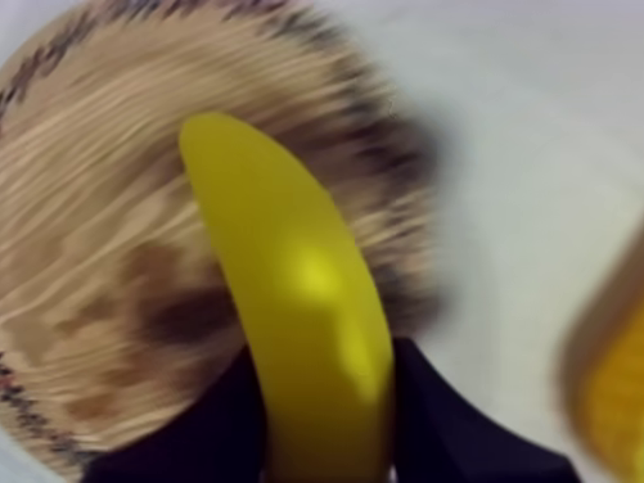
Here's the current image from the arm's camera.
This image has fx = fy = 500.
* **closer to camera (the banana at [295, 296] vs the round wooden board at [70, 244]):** banana
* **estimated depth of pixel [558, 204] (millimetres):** 270
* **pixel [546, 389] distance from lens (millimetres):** 269
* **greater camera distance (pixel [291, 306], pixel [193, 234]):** pixel [193, 234]
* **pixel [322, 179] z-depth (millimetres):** 260
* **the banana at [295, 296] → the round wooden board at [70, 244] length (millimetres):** 215
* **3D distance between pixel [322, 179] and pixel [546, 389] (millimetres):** 181
